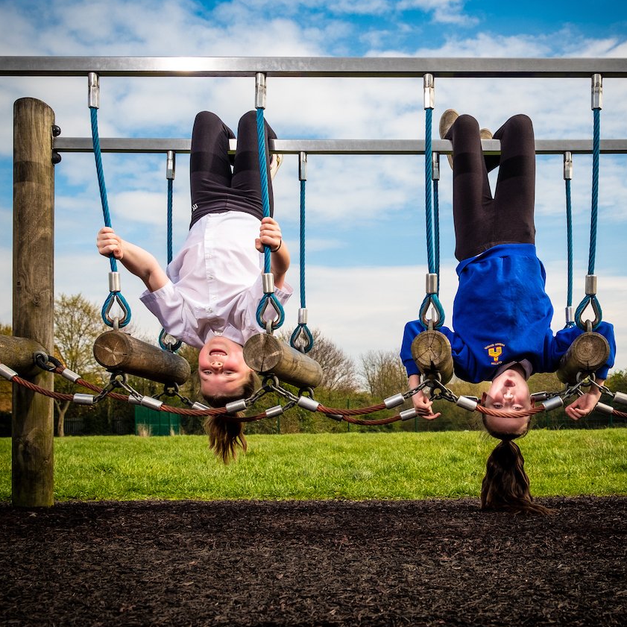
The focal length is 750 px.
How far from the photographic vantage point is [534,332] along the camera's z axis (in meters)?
4.42

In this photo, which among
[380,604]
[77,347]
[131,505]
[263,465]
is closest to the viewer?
[380,604]

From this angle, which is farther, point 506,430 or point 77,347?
point 77,347

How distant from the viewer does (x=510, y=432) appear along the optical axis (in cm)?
452

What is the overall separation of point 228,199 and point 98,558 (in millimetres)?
2453

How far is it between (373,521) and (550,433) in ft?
28.2

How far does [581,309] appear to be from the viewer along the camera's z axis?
4.14 meters

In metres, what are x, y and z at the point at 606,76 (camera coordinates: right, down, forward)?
(1.86, -1.50, 4.67)

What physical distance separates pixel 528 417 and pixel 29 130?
3971 millimetres

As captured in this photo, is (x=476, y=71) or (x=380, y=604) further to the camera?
(x=476, y=71)

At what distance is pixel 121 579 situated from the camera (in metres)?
3.71

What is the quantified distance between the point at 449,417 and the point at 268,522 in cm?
1529

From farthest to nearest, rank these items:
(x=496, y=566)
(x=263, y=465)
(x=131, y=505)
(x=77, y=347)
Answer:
(x=77, y=347) > (x=263, y=465) > (x=131, y=505) > (x=496, y=566)

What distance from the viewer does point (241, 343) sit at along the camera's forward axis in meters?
4.88

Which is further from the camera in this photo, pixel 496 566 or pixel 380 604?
pixel 496 566

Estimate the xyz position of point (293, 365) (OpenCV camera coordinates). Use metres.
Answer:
(-0.11, 0.29, 4.23)

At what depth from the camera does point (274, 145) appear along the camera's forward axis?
5.46m

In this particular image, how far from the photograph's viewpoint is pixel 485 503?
577cm

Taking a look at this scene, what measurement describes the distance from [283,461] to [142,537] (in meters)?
4.97

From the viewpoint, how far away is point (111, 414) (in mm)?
24538

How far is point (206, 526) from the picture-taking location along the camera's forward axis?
205 inches

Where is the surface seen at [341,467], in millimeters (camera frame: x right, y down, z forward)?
(343, 1855, 9101)

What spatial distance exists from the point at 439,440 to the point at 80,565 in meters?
8.71
